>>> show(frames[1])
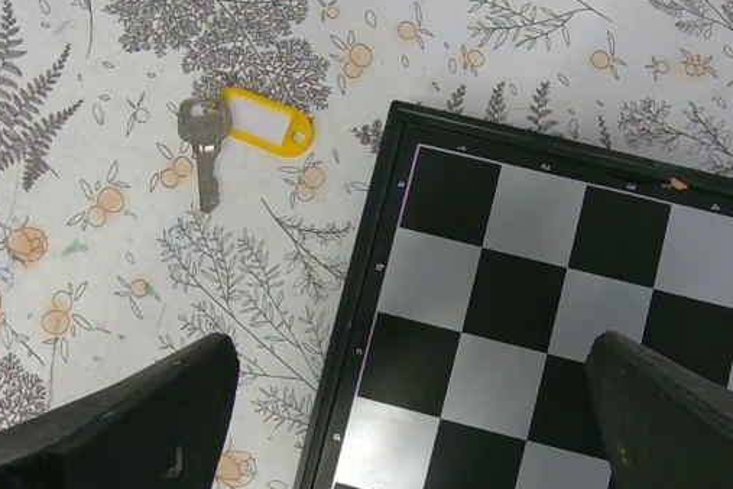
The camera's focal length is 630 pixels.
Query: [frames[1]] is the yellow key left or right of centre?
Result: left
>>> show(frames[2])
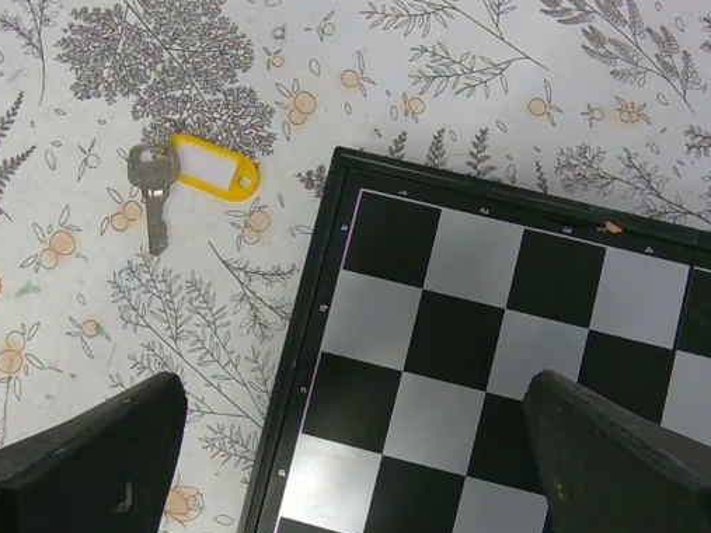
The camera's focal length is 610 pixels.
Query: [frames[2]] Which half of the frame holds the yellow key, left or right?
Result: left
